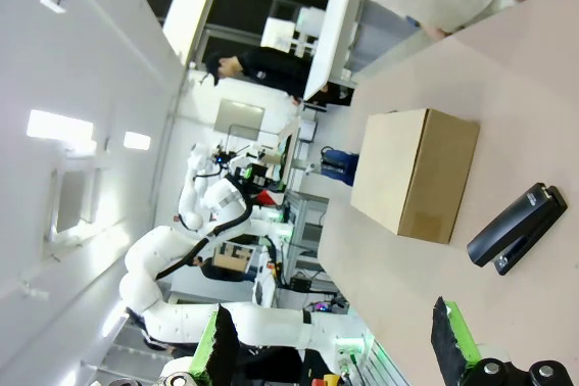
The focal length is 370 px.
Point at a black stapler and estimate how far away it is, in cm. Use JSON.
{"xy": [514, 232], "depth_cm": 35.1}
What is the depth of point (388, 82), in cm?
91.5
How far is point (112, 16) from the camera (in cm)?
257.3
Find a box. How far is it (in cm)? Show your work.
Position in the image: (416, 152)
Edge pixels: (397, 234), (427, 110)
Span in pixels = √((427 − 397)² + (234 − 110)²) = 128 px
Real span ≈ 18.0 cm
Depth = focal length × real span / span in pixels = 370 × 18.0 / 128 = 52.0 cm
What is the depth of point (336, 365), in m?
1.037
